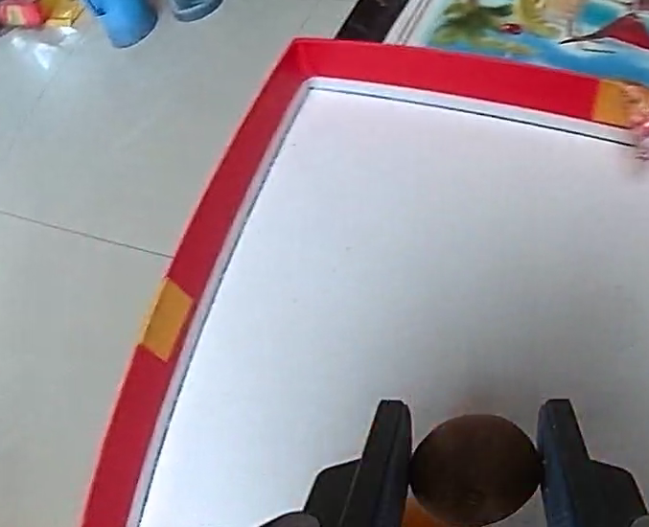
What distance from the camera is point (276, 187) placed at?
23.6 centimetres

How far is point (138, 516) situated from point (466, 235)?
157 mm

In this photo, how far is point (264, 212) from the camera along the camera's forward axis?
231 mm

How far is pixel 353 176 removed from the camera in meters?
0.230

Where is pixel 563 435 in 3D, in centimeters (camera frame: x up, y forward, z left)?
(-3.2, 9.7, -4.2)

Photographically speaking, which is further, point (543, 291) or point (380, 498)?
point (543, 291)

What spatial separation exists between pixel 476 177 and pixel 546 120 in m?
0.039

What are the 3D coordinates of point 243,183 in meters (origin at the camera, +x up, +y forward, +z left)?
(0.031, 0.227, 0.032)

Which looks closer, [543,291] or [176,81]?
[543,291]

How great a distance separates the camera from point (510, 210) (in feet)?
0.683

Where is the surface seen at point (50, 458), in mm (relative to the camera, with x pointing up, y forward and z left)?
(-376, 1058, 574)

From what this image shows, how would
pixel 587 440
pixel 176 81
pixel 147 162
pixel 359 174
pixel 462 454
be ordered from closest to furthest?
pixel 462 454
pixel 587 440
pixel 359 174
pixel 147 162
pixel 176 81

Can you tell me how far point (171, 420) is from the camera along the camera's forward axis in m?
0.204

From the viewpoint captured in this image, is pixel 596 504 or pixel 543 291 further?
pixel 543 291

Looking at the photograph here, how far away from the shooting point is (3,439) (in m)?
1.106

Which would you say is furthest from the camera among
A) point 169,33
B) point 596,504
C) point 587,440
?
point 169,33

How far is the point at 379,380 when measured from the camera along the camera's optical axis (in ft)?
0.626

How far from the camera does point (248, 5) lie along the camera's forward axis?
1504 millimetres

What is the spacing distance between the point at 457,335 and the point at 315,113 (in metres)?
0.116

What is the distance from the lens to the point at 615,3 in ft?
0.861

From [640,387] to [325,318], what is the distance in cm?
11.0

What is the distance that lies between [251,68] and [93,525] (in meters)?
1.323

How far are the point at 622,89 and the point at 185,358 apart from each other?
0.617 feet
